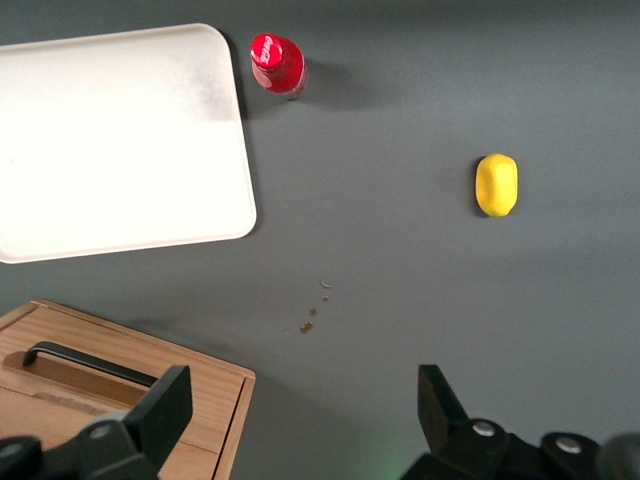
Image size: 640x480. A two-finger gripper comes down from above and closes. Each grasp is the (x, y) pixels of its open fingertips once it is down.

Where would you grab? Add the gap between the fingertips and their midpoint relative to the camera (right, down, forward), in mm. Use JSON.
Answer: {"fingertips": [[249, 21], [296, 93]], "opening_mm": 70, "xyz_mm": [-45, -159, 334]}

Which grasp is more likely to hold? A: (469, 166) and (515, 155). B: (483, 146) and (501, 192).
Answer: A

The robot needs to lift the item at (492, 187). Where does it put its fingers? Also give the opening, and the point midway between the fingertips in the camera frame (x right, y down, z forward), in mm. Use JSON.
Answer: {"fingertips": [[462, 189], [524, 180]], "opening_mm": 83, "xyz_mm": [221, -73, 503]}

